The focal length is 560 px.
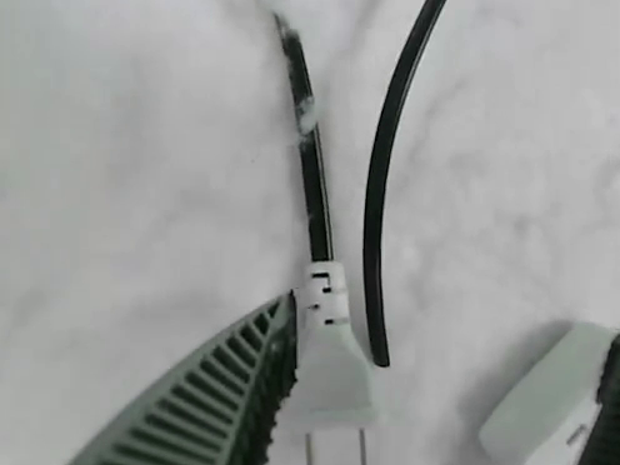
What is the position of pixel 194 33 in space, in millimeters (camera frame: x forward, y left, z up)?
(141, 29, 50)

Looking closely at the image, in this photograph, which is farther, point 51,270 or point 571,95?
point 571,95

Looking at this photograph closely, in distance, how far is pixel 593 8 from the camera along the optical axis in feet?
0.558

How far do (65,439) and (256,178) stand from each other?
77 mm

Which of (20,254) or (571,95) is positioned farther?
(571,95)

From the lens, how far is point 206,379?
101mm

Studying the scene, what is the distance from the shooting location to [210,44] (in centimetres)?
14.2

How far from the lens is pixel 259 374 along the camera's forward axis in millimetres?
104

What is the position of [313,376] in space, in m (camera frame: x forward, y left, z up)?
(0.146, -0.001, -0.037)

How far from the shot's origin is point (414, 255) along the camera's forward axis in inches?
6.23

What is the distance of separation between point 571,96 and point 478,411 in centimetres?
9.9

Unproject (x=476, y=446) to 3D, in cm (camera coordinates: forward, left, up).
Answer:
(16.5, -4.8, -6.2)

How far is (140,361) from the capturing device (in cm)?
14.1

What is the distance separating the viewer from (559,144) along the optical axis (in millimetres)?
170

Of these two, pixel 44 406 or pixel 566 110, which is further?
pixel 566 110

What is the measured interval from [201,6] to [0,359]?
0.315ft

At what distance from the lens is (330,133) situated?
15.0 centimetres

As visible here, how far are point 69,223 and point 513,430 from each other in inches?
5.07

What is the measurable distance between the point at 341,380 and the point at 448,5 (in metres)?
0.107

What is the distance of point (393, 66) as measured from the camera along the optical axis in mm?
154
